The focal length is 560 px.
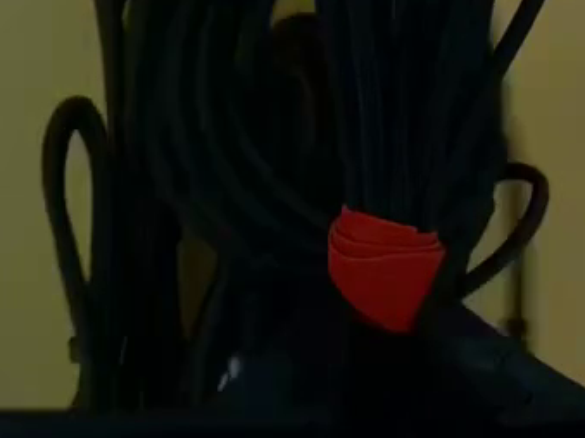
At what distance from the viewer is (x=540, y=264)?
17.2 centimetres

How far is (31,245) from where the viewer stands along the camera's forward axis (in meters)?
0.158

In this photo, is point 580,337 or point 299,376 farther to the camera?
point 580,337

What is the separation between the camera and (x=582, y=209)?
6.81 inches

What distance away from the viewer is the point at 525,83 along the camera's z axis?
17.0cm

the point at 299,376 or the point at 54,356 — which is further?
the point at 54,356

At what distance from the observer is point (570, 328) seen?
17.3 cm

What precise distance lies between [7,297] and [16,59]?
0.213ft

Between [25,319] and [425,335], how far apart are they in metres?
0.119

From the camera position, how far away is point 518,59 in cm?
17.0

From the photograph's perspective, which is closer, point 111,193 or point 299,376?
point 299,376

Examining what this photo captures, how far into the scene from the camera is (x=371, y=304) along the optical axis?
8.8 centimetres

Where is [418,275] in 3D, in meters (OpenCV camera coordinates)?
(0.020, 0.009, 0.087)

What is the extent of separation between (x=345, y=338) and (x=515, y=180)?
0.368 ft

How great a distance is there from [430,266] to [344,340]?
19mm

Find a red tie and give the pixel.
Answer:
(382, 266)

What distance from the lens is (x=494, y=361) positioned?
0.227 ft

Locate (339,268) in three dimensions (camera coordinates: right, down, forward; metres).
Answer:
(0.008, 0.008, 0.088)
